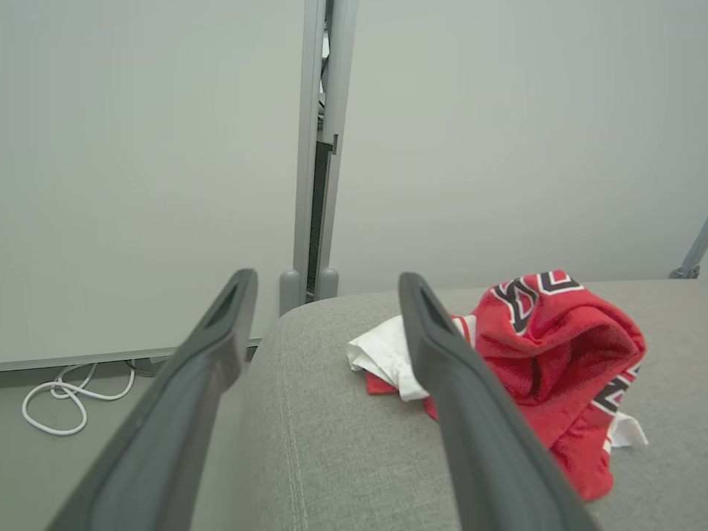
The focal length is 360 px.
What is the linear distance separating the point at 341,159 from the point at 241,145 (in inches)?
6.68

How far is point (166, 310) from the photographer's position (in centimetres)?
66.4

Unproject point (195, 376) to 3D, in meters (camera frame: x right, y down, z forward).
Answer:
(-0.032, 0.022, 0.070)

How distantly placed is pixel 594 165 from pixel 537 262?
0.24 meters

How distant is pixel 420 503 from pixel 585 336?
0.454ft

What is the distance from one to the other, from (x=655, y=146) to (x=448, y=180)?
510mm

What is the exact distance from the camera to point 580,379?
221mm

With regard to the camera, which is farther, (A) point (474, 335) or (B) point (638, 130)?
(B) point (638, 130)

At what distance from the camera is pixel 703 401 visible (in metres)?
0.31

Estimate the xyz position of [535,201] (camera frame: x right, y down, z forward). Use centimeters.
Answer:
(39.1, -13.8, 80.2)

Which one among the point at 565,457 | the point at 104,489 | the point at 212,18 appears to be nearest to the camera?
the point at 104,489

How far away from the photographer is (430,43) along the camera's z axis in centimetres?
57.9

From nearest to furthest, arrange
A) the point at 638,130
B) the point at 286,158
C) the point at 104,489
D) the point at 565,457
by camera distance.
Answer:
1. the point at 104,489
2. the point at 565,457
3. the point at 286,158
4. the point at 638,130

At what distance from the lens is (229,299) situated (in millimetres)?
92

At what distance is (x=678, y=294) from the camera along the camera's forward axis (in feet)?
1.60

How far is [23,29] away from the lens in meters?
0.41

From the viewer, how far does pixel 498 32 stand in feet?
1.97

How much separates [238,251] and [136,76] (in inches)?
12.24

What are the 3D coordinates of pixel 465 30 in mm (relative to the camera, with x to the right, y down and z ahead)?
(180, -380, 585)

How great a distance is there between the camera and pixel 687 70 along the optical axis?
74.4 centimetres

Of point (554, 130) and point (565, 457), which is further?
point (554, 130)

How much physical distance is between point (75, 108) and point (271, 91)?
0.916ft
